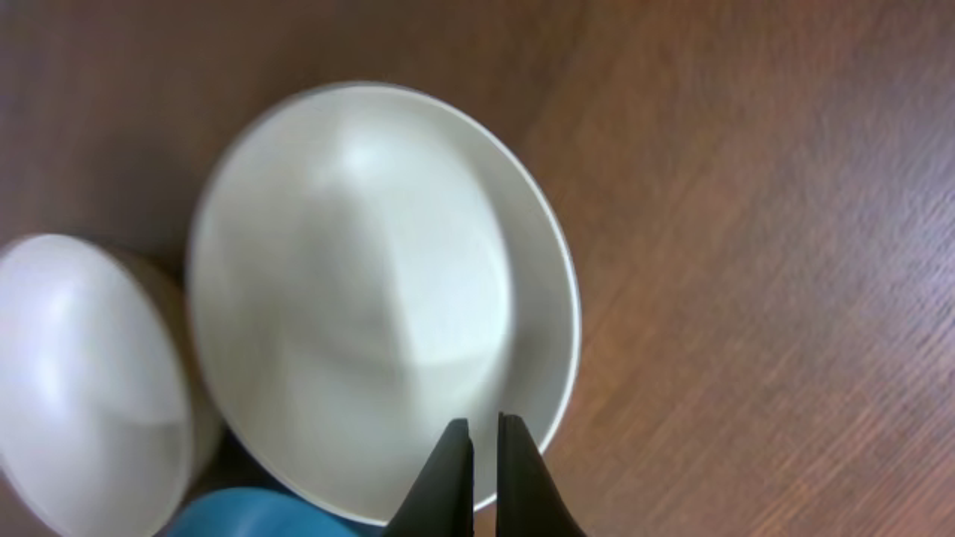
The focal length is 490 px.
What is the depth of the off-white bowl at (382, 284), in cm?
24.2
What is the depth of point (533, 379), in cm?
24.4
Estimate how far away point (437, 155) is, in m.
0.243
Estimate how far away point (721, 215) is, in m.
0.208
